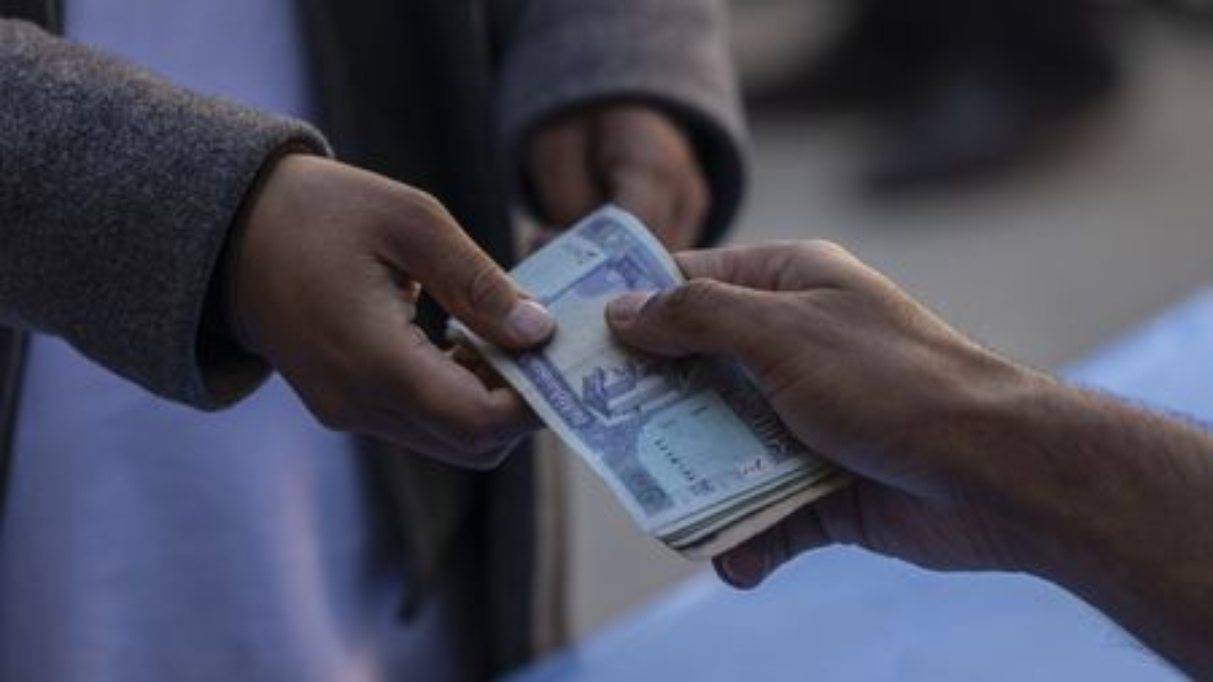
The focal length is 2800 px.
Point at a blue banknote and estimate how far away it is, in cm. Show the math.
Pixel: (650, 403)
Edges: (535, 254), (758, 529)
Span in pixels = √((758 − 535)² + (529 − 254)²) = 354 px
Real span ≈ 14.0 cm
Distance = focal length × real span ÷ span in pixels = 2800 × 14.0 ÷ 354 = 110.7 cm
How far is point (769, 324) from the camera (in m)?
1.047
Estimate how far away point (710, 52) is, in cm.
140.3
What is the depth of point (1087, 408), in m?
1.057
